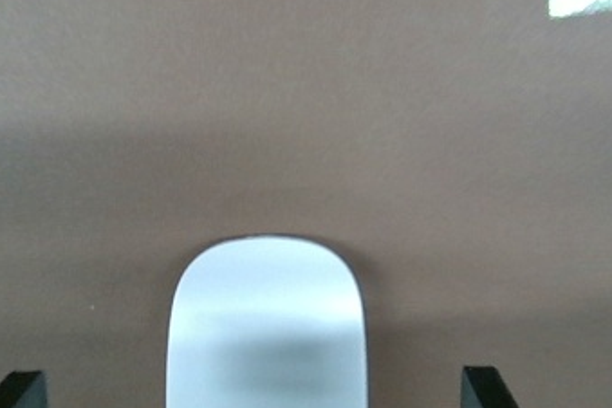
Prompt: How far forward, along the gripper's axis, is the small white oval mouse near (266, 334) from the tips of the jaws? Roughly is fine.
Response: Something like 5 centimeters.

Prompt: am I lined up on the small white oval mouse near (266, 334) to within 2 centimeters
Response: Yes

